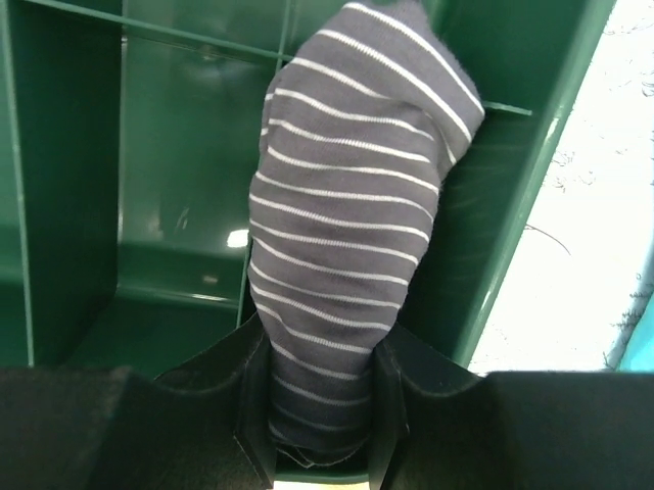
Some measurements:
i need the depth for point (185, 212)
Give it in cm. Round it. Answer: approximately 18 centimeters
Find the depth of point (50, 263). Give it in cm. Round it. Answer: approximately 13 centimeters
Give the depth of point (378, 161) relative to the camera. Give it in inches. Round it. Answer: approximately 4 inches
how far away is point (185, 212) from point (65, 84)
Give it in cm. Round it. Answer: approximately 7 centimeters
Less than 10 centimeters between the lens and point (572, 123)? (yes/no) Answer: no
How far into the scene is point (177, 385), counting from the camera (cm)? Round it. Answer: approximately 7 centimeters
